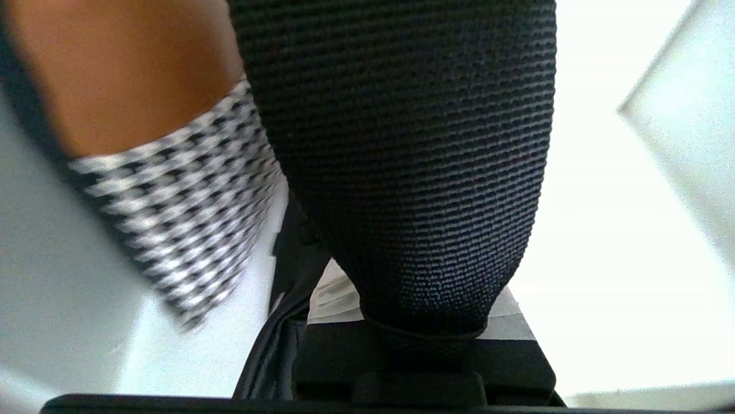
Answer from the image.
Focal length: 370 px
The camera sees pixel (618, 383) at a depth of 366 millimetres.
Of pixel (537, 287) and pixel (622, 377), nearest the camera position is pixel (622, 377).
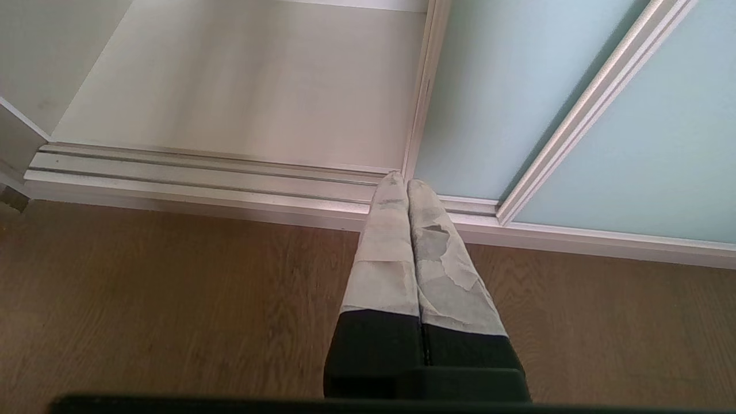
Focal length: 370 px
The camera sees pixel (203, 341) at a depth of 638 millimetres.
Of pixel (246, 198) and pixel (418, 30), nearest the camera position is pixel (246, 198).
